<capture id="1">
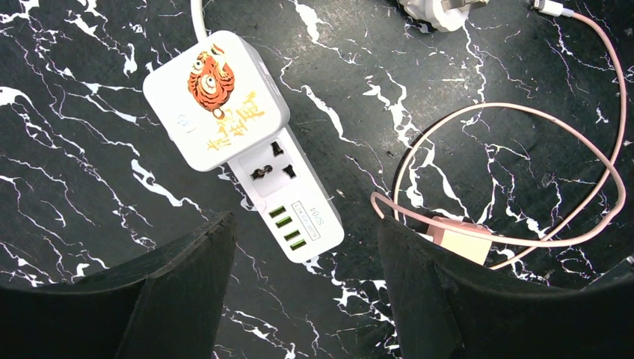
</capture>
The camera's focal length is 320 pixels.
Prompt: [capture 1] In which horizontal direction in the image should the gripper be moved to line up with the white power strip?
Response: Left.

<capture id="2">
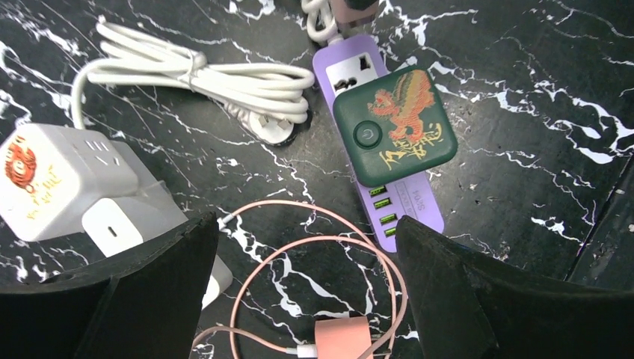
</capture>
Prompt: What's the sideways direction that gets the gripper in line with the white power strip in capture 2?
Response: Left.

